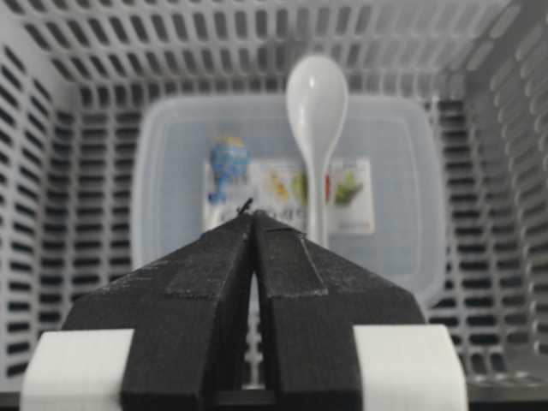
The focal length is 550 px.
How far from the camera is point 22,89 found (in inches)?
16.54

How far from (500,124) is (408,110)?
0.364 ft

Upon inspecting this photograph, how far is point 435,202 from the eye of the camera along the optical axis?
0.365 meters

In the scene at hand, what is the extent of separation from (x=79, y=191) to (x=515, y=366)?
37.3cm

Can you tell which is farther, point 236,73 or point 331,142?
point 236,73

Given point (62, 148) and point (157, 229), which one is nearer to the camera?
point (157, 229)

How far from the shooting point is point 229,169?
35.4cm

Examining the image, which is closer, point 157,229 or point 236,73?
point 157,229

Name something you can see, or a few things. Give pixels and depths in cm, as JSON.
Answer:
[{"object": "container", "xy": [172, 145], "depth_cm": 38.3}, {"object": "spoon", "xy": [317, 103], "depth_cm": 37.4}]

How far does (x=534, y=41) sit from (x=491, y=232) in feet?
0.492

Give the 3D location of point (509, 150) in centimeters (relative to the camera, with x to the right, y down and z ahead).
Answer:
(19.8, -4.2, 44.0)

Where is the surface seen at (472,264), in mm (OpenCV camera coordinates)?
(169, 50, 442)

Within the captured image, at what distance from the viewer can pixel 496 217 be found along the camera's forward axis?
0.446 metres

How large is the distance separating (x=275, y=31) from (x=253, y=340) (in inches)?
9.21

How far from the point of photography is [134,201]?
1.215ft

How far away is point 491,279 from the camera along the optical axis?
1.418 ft

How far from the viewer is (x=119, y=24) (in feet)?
1.381

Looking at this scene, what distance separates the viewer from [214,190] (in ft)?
1.203
